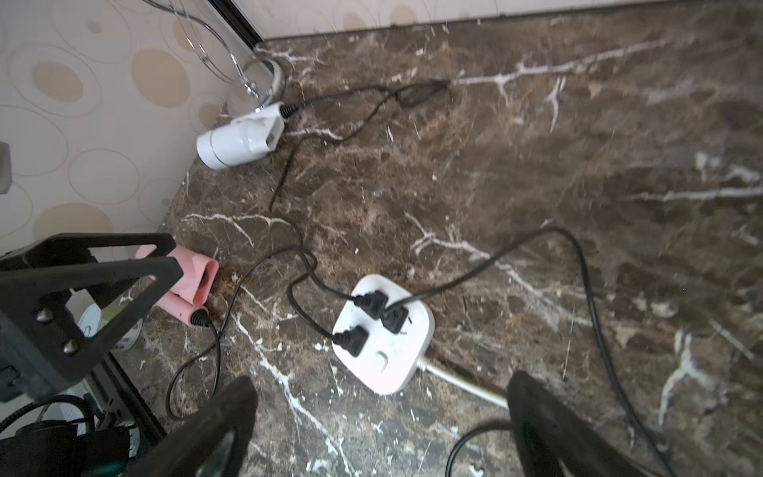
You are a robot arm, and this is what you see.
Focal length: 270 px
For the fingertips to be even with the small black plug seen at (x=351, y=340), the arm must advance 5 inches.
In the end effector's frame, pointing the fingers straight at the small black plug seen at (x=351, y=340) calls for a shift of 1 inch left and 5 inches down.
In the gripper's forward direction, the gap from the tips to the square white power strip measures 5 inches.
